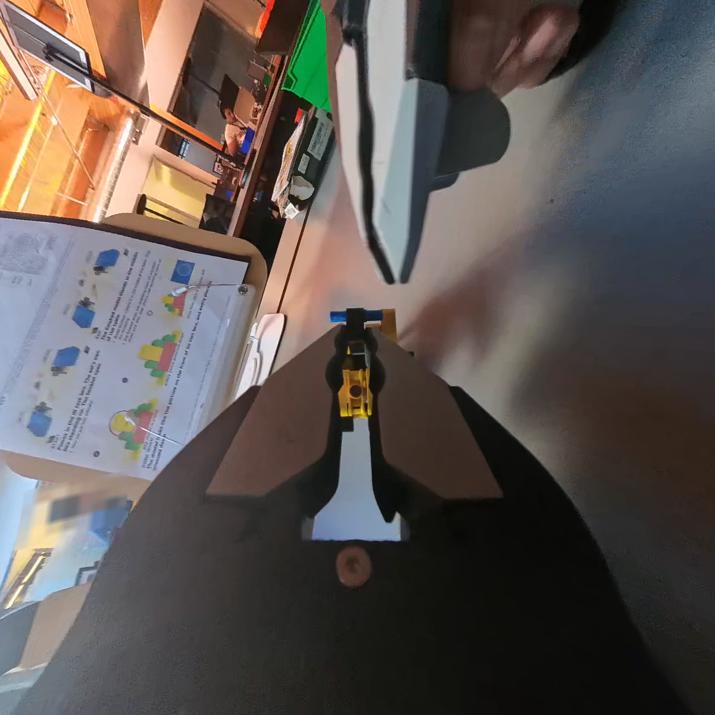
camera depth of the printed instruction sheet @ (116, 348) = 36.7 cm
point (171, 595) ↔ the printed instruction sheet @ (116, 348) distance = 42.0 cm
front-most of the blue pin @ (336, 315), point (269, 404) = point (269, 404)
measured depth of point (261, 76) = 456.3 cm
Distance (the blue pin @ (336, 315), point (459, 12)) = 11.1 cm
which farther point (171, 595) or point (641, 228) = point (641, 228)
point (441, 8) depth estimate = 8.4 cm
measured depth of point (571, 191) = 13.1 cm
